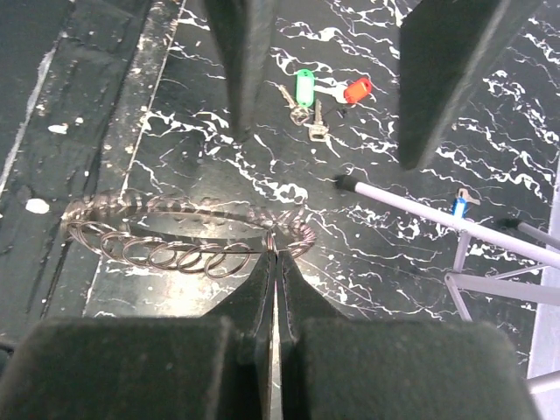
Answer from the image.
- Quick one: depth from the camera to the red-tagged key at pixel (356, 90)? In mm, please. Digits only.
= 458
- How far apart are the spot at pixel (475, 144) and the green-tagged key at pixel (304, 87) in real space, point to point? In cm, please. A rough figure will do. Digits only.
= 32
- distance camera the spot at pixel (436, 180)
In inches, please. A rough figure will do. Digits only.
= 20
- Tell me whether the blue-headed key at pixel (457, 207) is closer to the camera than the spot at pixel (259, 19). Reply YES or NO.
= NO
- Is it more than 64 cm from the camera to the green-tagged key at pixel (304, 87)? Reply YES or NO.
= NO
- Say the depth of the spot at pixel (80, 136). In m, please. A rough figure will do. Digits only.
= 0.34
